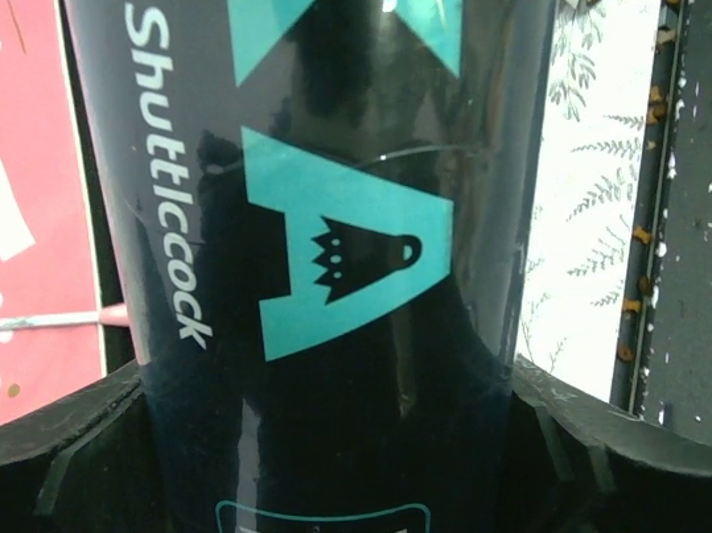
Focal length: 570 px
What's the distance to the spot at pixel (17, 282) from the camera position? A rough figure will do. 36 cm
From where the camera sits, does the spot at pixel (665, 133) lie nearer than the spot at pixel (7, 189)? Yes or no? Yes
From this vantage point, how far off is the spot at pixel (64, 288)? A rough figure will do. 35 cm
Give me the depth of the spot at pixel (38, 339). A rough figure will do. 34 cm
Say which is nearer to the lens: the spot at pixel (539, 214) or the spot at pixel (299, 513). The spot at pixel (299, 513)
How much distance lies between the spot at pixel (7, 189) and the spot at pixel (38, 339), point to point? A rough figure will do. 12 cm
